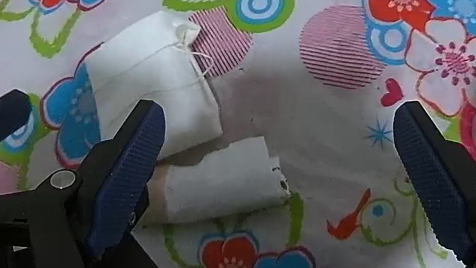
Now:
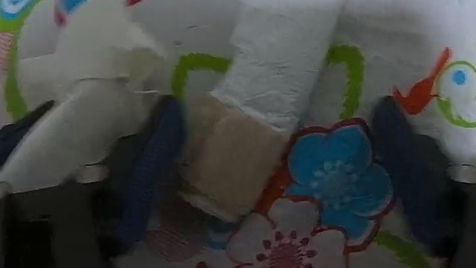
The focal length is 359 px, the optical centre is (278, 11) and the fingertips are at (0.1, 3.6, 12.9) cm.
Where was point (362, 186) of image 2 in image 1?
out of view
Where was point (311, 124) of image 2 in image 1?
[266, 250]
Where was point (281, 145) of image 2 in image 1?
[246, 265]
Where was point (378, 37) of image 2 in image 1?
[314, 182]
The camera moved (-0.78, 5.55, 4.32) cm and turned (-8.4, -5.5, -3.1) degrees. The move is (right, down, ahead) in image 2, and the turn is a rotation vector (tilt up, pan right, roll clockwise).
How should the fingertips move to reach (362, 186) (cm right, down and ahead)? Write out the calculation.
Same point in image 1: out of view, so can't triangulate
Depth by eye ≈ 10.9 cm
Right of the camera ≈ 2.8 cm
Down from the camera ≈ 5.9 cm
Offset = (right, down, depth) - fingertips = (2.8, 5.9, 10.9) - (0.1, 3.6, 12.9) = (2.7, 2.3, -2.0) cm
Would the fingertips close on that exact spot? maybe
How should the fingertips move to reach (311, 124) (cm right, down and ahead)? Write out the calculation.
Same point in image 1: (266, 250)
Lens distortion: too large to triangulate
Depth by eye ≈ 12.3 cm
Right of the camera = (x - centre x) × depth / focal length = (311 - 278) × 12.3 / 359 = 1.1 cm
Down from the camera = (y - centre y) × depth / focal length = (124 - 11) × 12.3 / 359 = 3.9 cm
Offset = (right, down, depth) - fingertips = (1.1, 3.9, 12.3) - (0.1, 3.6, 12.9) = (1.0, 0.3, -0.6) cm
Would the fingertips close on that exact spot? yes
